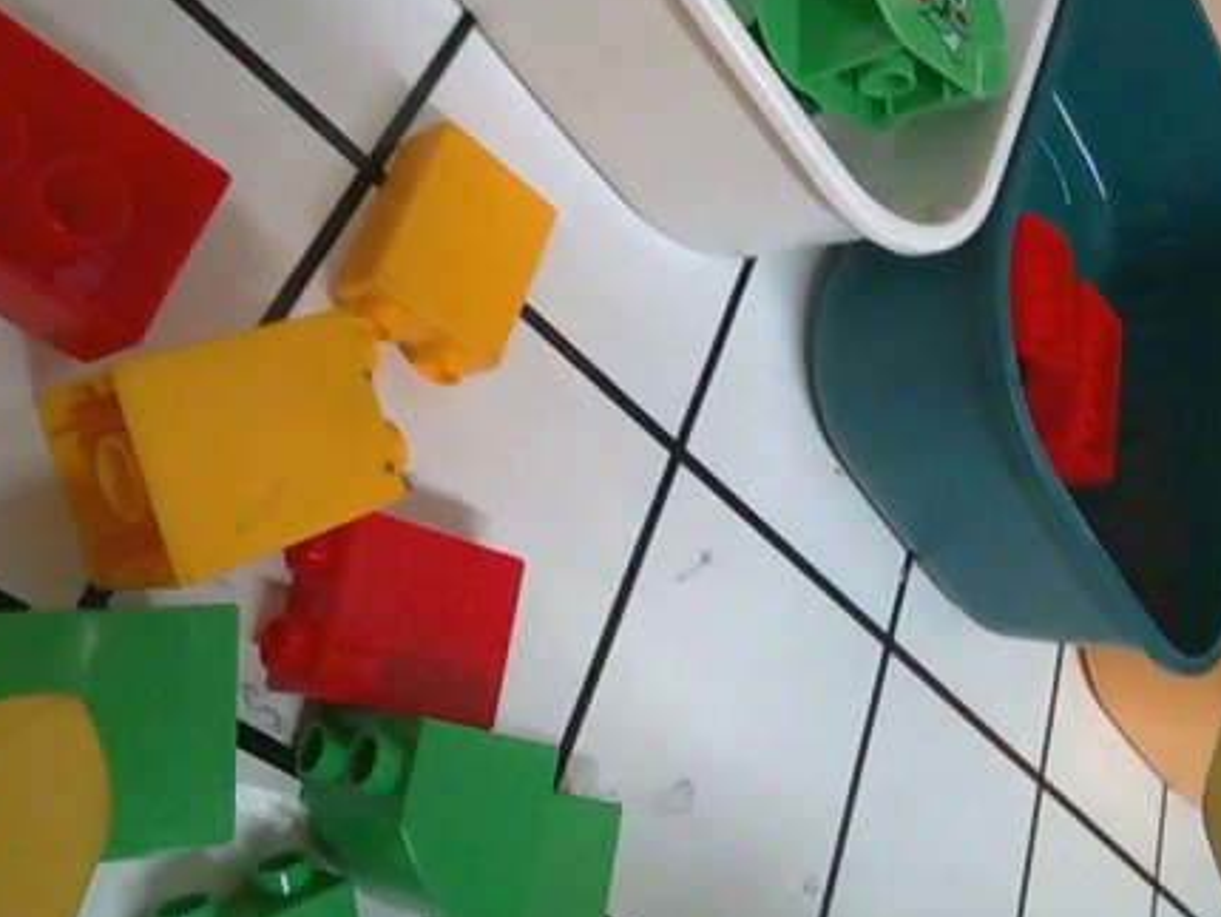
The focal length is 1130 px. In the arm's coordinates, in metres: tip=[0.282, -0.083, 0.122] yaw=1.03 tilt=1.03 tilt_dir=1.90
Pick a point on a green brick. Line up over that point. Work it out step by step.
Green brick: pixel (873, 1)
Going straight down, the gripper lands at: (193, 708)
Error right in the image ≈ 0.122 m
Error up in the image ≈ 0.146 m
Image right, in the arm's axes = (cos(yaw), sin(yaw)) = (cos(1.03), sin(1.03)) = (0.515, 0.857)
Image up, in the arm's axes = (-sin(yaw), cos(yaw)) = (-0.857, 0.515)
Move = error right × image right + error up × image up = 0.122 × (0.515, 0.857) + 0.146 × (-0.857, 0.515) = (-0.062, 0.180) m
Target = tip + move = (0.282, -0.083) + (-0.062, 0.180) = (0.220, 0.097) m
Length of the move = √((-0.062)² + 0.180²) = 0.190 m
Lined up to begin with (within 0.02 m)? 0.190 ≥ 0.02, so no
